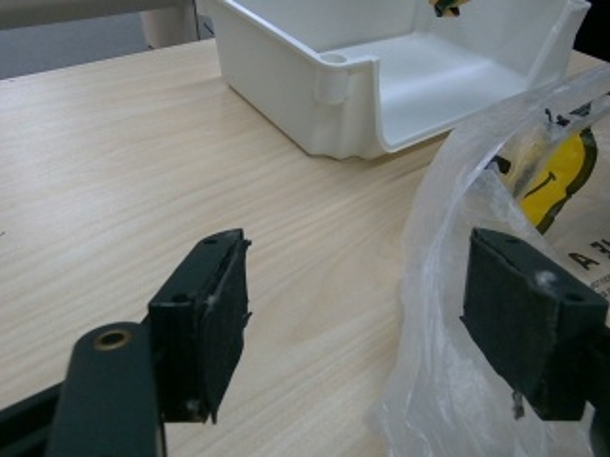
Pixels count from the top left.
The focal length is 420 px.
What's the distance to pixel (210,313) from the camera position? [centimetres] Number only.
7.3
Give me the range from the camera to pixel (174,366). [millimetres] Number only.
70
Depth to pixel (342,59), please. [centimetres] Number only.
23.9
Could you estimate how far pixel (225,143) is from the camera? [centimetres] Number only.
31.2
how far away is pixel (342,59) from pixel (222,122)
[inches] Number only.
5.1
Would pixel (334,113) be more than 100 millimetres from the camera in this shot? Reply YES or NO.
YES
